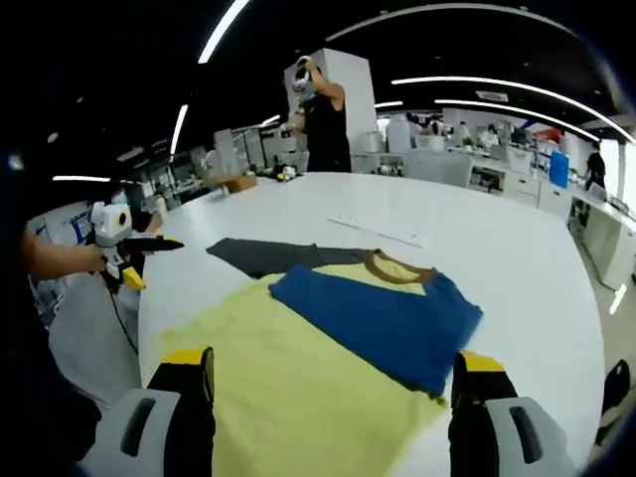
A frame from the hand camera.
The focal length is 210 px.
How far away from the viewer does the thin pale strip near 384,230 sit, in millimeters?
Around 505 millimeters.
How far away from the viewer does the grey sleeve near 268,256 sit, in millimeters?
Around 459 millimeters.
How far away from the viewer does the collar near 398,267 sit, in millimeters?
Around 359 millimeters.
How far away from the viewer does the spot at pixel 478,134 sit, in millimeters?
Around 4116 millimeters.
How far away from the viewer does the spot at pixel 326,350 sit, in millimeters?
Around 242 millimeters.
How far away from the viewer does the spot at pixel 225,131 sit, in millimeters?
Around 4289 millimeters.
